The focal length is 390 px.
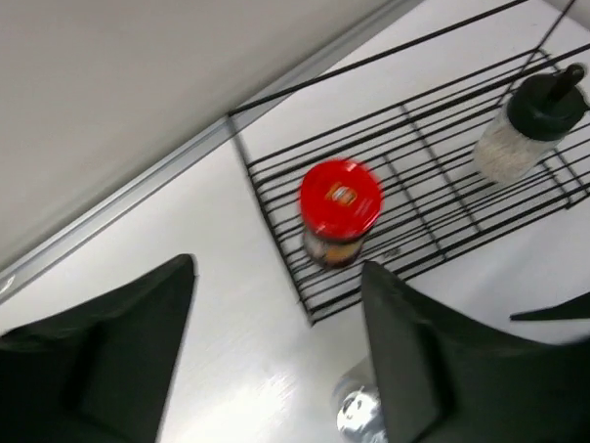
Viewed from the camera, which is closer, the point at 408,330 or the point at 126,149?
the point at 408,330

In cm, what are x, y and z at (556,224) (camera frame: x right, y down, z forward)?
(38.8, 0.4, 56.7)

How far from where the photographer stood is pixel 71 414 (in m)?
0.067

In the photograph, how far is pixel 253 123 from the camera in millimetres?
647

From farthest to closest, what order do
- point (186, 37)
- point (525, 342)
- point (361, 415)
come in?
point (186, 37)
point (361, 415)
point (525, 342)

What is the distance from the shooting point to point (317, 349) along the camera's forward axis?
52.2 centimetres

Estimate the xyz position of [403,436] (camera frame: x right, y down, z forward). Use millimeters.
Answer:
(26, 51, 91)

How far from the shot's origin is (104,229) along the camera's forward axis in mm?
592

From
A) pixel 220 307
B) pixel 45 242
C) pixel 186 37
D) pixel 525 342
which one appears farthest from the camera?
pixel 45 242

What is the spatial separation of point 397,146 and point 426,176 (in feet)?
0.222

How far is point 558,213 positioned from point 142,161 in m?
0.645

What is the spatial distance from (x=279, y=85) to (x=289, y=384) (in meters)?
0.488

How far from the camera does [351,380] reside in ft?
1.662

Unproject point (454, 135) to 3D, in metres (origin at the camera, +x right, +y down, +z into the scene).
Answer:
(0.259, -0.139, 0.622)

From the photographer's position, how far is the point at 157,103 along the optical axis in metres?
0.533

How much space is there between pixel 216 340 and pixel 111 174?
11.76 inches

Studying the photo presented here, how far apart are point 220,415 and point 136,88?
0.438 meters

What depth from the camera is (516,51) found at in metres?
0.675

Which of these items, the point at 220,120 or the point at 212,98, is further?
the point at 220,120

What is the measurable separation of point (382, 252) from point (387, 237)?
25 mm

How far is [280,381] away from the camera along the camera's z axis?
510 mm

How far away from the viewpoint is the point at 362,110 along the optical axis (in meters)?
0.647

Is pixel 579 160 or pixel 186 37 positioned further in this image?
pixel 579 160
